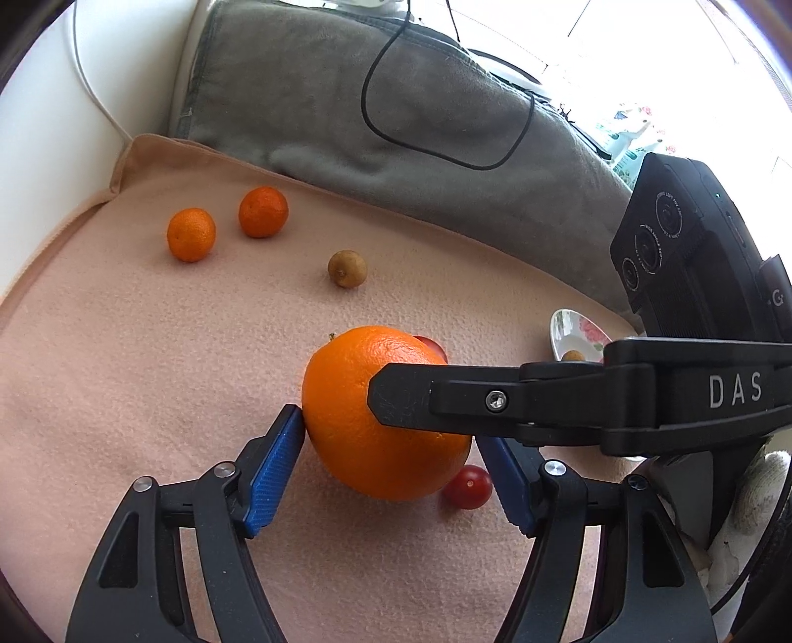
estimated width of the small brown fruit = 0.028 metres
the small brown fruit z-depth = 0.203 metres
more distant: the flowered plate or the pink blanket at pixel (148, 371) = the flowered plate
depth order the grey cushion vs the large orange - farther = the grey cushion
